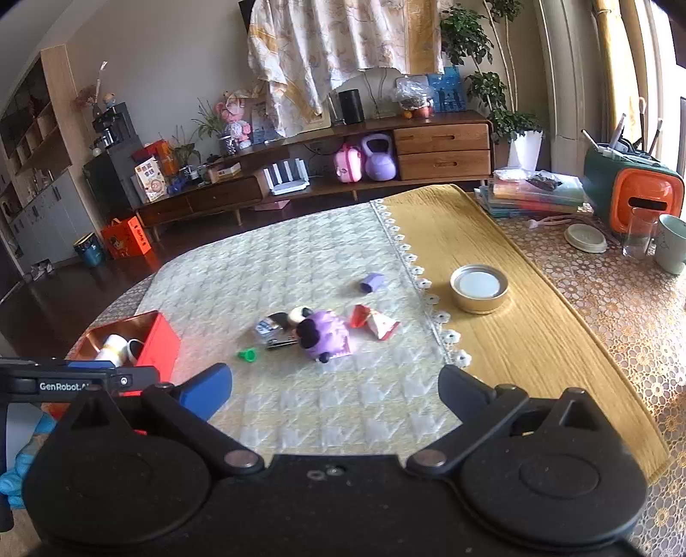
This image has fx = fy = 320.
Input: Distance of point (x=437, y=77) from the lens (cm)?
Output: 148 cm
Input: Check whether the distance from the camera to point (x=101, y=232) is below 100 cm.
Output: no
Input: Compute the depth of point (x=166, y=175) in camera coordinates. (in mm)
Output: 2165 mm
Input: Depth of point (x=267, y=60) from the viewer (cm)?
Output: 146 cm
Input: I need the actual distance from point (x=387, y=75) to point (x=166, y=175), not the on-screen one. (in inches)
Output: 71 in
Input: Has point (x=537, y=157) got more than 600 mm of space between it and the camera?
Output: yes
